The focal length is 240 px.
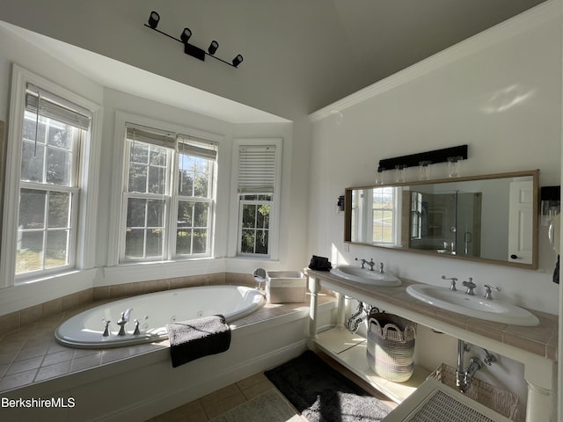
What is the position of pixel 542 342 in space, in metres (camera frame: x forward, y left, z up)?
(1.02, -1.11, -0.56)

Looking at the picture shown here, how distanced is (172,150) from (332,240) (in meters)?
2.02

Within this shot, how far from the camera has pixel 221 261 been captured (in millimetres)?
2920

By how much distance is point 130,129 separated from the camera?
2387mm

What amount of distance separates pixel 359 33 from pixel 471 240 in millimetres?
2516

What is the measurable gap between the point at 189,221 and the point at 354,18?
295cm

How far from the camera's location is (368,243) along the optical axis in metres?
2.28

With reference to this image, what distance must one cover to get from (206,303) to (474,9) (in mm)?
3688

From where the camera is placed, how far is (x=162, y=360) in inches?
61.9

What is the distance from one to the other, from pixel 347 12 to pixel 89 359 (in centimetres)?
380

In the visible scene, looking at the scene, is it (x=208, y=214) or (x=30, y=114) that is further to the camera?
(x=208, y=214)

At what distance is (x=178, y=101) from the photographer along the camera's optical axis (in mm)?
2465

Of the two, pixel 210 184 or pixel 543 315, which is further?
pixel 210 184

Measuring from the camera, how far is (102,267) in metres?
2.26

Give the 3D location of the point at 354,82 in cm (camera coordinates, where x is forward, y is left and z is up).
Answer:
(301, -92, 162)

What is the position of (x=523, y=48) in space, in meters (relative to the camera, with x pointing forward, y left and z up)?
(1.44, -1.45, 0.97)

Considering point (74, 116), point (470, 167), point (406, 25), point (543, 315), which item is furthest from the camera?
point (406, 25)

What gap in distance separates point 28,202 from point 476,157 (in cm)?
325

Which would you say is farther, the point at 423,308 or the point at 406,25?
the point at 406,25

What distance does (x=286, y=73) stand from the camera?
2670 mm

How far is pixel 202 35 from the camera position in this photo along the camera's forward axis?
2.12m

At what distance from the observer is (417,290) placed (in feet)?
5.29

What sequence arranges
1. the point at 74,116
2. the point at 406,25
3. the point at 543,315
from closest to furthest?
the point at 543,315 → the point at 74,116 → the point at 406,25
